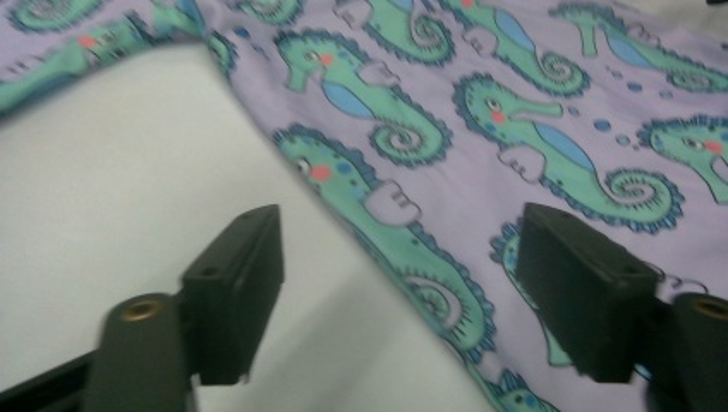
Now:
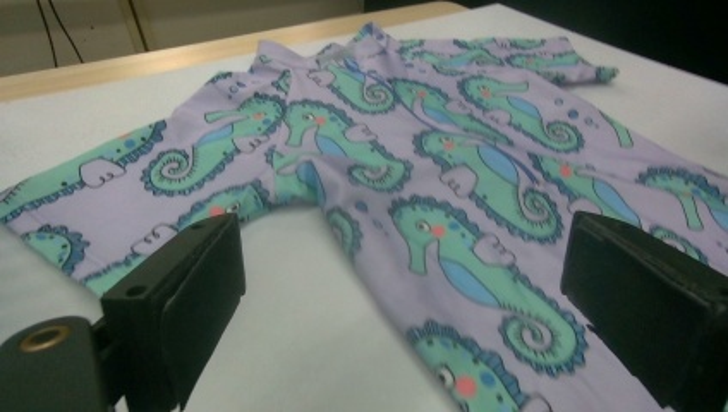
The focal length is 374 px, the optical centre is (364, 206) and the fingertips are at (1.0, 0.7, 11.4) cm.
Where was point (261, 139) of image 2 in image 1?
out of view
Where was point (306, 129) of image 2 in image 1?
out of view
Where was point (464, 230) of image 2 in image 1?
[352, 58]
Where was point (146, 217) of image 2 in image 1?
[12, 50]
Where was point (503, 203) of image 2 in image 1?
[394, 30]
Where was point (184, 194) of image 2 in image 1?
[56, 31]
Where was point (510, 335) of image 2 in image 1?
[378, 139]
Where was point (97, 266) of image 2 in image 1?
out of view
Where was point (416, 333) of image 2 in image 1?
[280, 134]
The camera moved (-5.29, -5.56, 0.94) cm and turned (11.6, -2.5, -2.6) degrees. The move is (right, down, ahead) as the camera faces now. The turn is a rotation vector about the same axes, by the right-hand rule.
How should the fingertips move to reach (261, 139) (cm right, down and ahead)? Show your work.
Same point in image 1: out of view, so can't triangulate
Depth ≈ 26.1 cm
Right of the camera = (x − centre x) × depth ÷ focal length = (261 − 364) × 26.1 ÷ 374 = -7.2 cm
Down from the camera = (y − centre y) × depth ÷ focal length = (139 − 206) × 26.1 ÷ 374 = -4.7 cm
Offset = (right, down, depth) − fingertips = (-7.2, -4.7, 26.1) − (1.0, 0.7, 11.4) = (-8.2, -5.4, 14.7) cm
Between the fingers? no
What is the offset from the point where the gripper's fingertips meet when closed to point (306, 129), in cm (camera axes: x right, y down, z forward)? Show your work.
Same point in image 1: out of view, so can't triangulate
Depth ≈ 27.5 cm
Right of the camera = (x − centre x) × depth ÷ focal length = (306 − 364) × 27.5 ÷ 374 = -4.3 cm
Down from the camera = (y − centre y) × depth ÷ focal length = (129 − 206) × 27.5 ÷ 374 = -5.7 cm
Offset = (right, down, depth) − fingertips = (-4.3, -5.7, 27.5) − (1.0, 0.7, 11.4) = (-5.3, -6.4, 16.1) cm
Between the fingers? no
